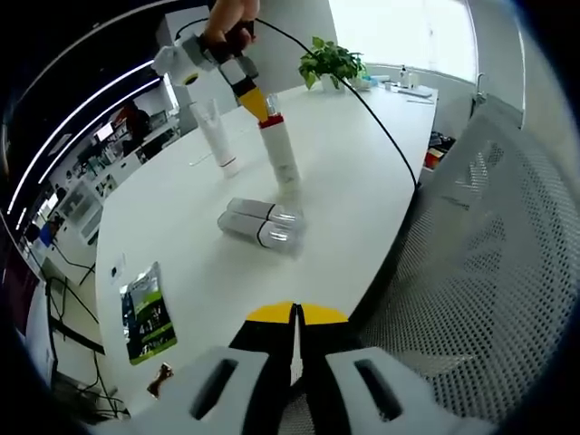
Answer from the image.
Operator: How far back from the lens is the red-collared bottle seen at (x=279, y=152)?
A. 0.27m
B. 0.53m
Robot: A
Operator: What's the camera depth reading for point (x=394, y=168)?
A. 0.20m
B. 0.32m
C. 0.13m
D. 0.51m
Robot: B
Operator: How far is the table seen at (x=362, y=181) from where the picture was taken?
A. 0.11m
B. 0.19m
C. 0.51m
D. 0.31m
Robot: D
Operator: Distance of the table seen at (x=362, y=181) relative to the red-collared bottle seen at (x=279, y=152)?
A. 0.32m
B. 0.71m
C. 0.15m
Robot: C
